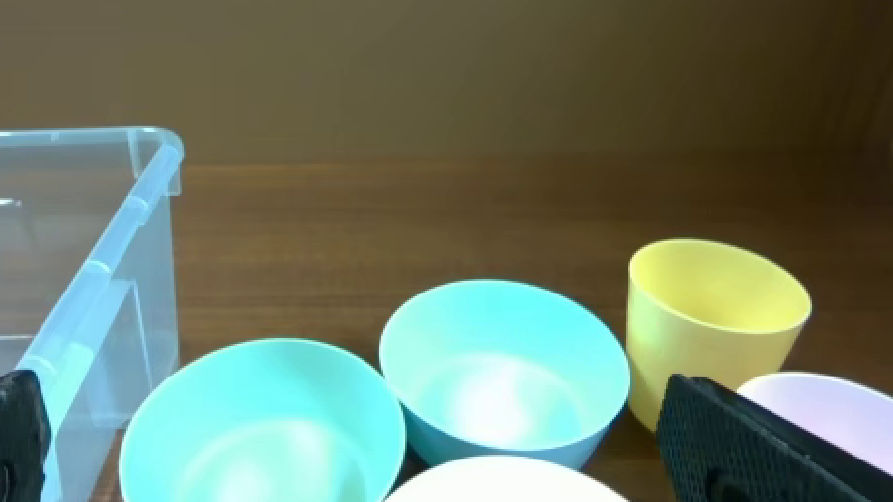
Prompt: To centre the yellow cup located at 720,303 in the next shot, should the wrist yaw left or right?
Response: right

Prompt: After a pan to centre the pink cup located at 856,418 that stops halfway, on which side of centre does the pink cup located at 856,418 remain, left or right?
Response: right

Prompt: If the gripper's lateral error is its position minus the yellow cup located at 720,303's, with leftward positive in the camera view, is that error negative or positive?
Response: positive

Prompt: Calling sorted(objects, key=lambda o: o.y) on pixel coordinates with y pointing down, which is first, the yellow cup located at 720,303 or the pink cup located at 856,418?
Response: the yellow cup

